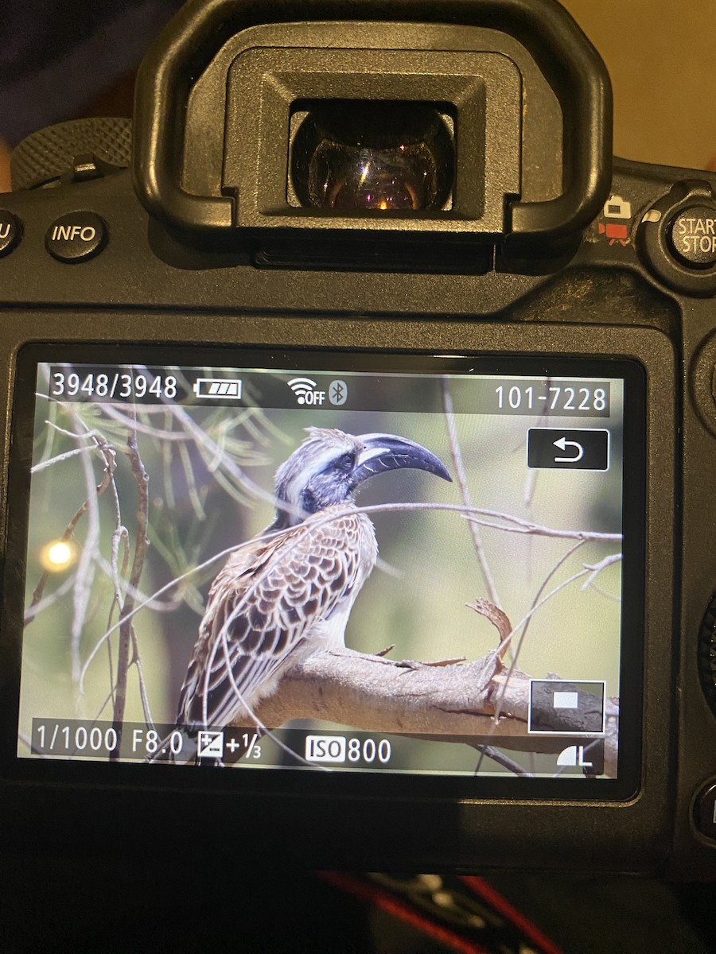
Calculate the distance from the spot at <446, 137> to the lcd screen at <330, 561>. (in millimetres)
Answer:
48 mm
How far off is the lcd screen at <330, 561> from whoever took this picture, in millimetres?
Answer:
145 mm
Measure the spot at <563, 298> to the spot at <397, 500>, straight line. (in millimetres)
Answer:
29 mm
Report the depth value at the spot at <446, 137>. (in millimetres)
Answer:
147 mm
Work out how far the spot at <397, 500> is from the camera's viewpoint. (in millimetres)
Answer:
145 mm
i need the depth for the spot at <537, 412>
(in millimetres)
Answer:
147 mm
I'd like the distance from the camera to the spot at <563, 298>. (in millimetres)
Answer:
148 mm
